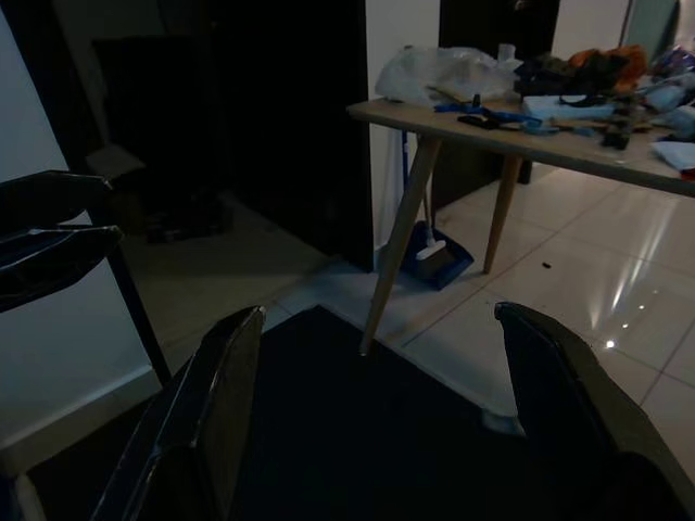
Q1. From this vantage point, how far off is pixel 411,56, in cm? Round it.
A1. 93 centimeters.

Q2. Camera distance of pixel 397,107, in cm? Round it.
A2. 94 centimeters.

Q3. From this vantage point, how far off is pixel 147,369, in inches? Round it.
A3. 46 inches.

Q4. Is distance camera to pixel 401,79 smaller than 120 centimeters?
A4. Yep.

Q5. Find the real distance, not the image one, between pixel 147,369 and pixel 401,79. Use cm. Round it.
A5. 96 centimeters.

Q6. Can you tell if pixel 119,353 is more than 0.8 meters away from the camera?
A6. Yep.

